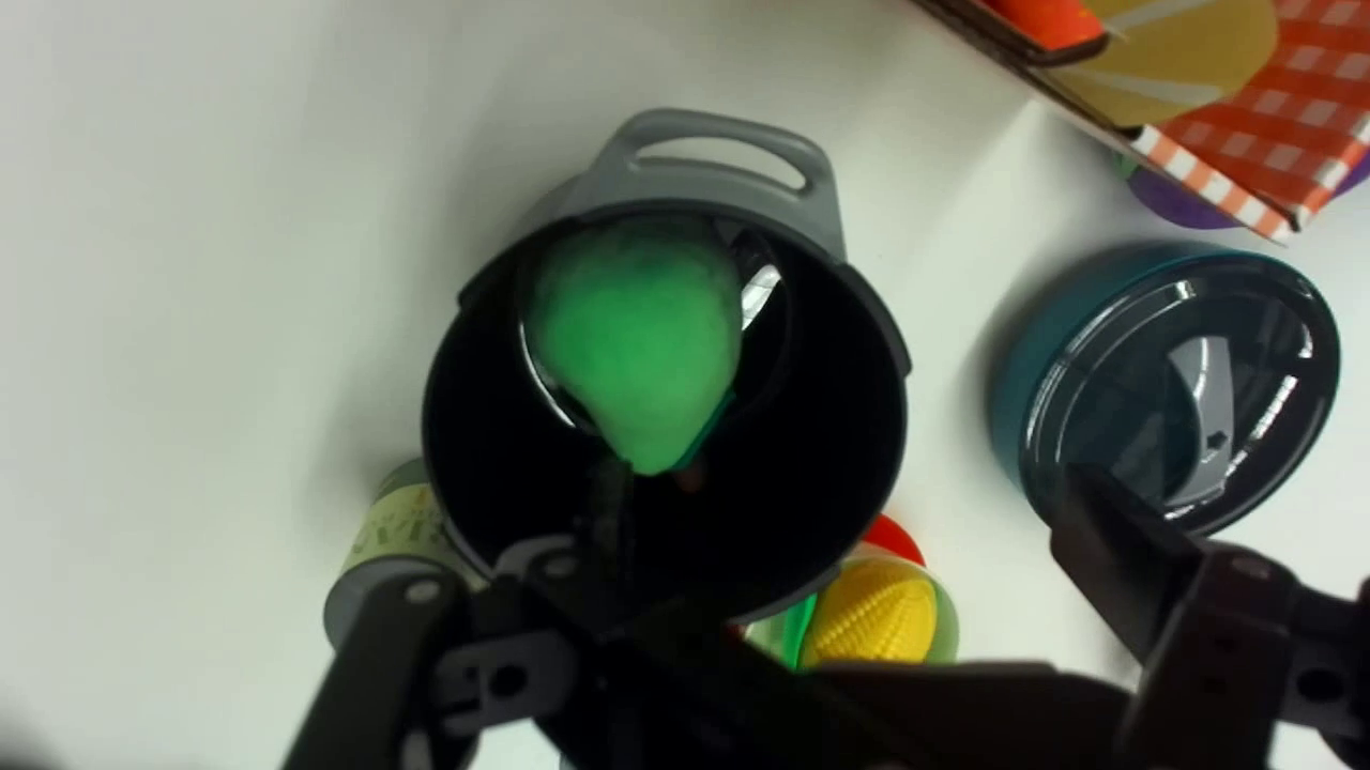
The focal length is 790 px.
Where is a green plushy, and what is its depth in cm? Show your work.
Pixel: (635, 306)
Edges: (571, 395), (729, 257)
Span in pixels = sqrt((729 - 571)^2 + (395 - 257)^2) = 210 px
Physical span: about 5.3 cm
Distance from the camera = focal length * physical span / span in pixels = 790 * 5.3 / 210 = 19.9 cm
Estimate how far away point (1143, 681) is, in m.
0.085
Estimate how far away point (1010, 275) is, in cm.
26.7
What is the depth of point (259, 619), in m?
0.283
